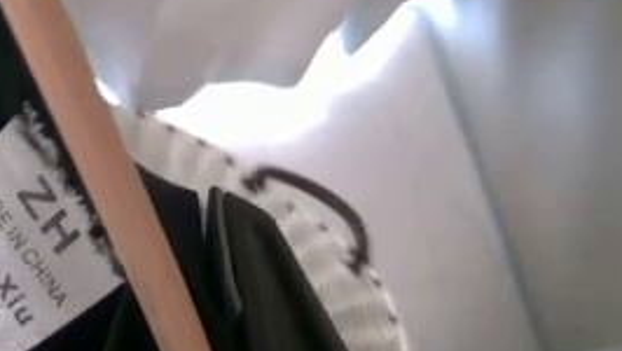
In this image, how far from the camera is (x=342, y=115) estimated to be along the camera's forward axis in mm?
1435

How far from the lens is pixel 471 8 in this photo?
148.0 cm

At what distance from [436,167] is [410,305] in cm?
26.8

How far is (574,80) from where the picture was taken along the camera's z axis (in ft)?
4.341

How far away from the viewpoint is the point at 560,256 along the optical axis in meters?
1.386

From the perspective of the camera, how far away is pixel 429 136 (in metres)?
1.494

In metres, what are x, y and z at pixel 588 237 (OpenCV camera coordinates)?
(0.435, 0.104, 1.339)

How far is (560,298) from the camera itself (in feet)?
4.584

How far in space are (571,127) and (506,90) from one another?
145mm

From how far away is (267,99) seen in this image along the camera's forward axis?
1381 millimetres

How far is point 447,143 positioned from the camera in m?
1.507

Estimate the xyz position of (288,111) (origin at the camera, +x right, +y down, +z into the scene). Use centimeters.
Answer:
(-4.5, -11.3, 139.3)

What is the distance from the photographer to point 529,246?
1441 millimetres

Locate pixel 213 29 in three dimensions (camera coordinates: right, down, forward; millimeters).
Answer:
(-140, -207, 1089)

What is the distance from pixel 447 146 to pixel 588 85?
0.281m

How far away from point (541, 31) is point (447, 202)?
0.326m
